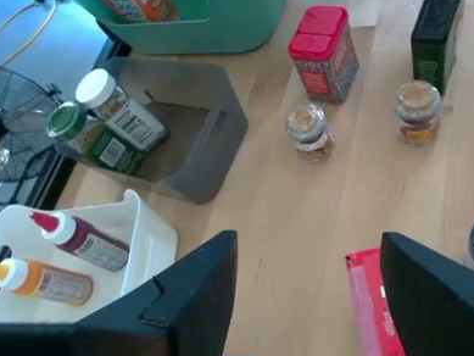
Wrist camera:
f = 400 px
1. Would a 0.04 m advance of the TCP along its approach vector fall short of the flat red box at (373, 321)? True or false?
true
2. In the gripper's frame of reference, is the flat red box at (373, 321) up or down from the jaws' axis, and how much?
down by 0.092 m
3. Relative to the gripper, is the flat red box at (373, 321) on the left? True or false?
false
